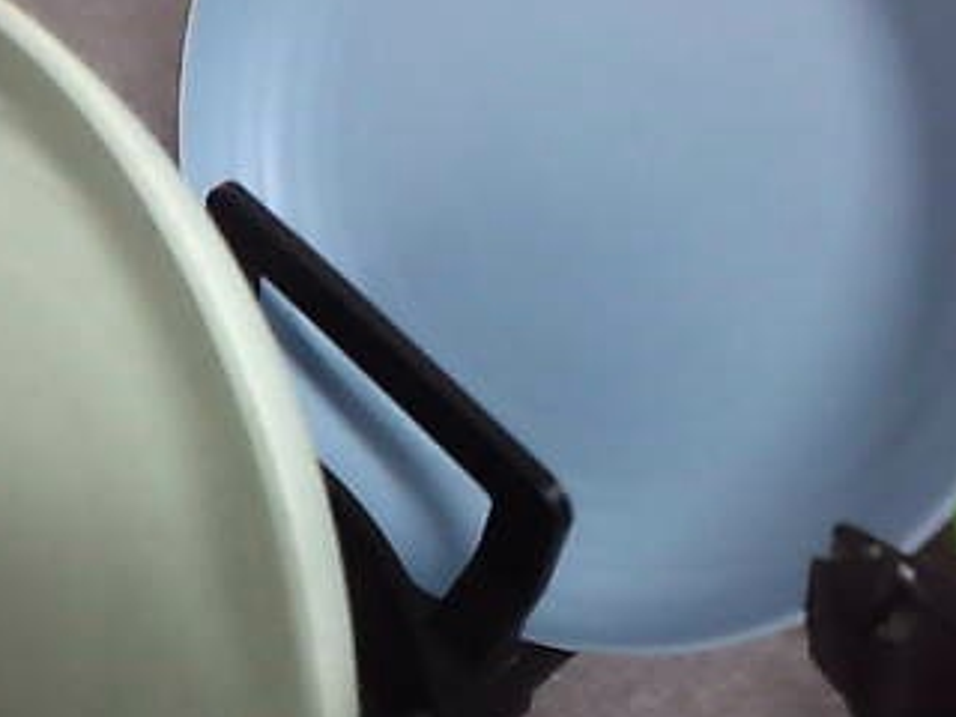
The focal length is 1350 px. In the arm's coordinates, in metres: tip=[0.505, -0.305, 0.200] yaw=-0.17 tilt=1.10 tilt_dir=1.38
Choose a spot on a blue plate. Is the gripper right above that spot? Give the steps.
Blue plate: at (631, 16)
Spot straight below the gripper: (357, 700)
Offset right in the image ≈ 0.056 m
Offset up in the image ≈ 0.161 m
Image right, in the arm's axes = (cos(yaw), sin(yaw)) = (cos(-0.17), sin(-0.17)) = (0.986, -0.169)
Image up, in the arm's axes = (-sin(yaw), cos(yaw)) = (0.169, 0.986)
Move = offset right × image right + offset up × image up = 0.056 × (0.986, -0.169) + 0.161 × (0.169, 0.986) = (0.082, 0.149) m
New position = tip + move = (0.505, -0.305) + (0.082, 0.149) = (0.587, -0.156) m
Distance to move = √(0.082² + 0.149²) = 0.170 m
Lined up (within 0.02 m)? 0.170 ≥ 0.02, so no
